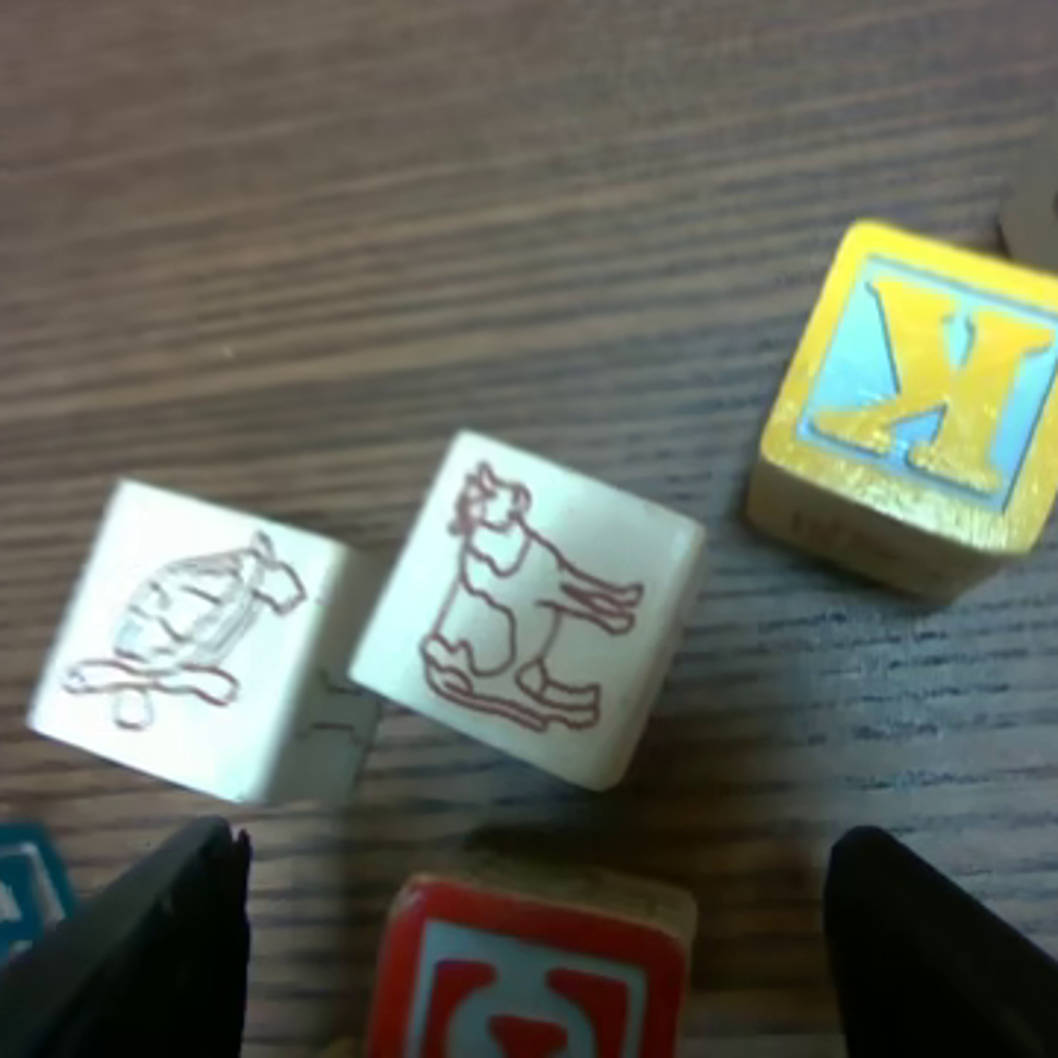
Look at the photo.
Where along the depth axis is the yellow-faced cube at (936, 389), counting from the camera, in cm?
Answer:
approx. 9.8 cm
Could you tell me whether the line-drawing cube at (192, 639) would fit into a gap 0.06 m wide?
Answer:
yes
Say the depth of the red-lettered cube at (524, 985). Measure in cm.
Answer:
approx. 9.1 cm
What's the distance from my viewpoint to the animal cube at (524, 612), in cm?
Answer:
approx. 10.0 cm
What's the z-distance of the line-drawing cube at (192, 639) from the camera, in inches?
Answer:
approx. 4.1 in
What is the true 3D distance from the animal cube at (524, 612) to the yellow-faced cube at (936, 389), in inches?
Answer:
approx. 1.9 in
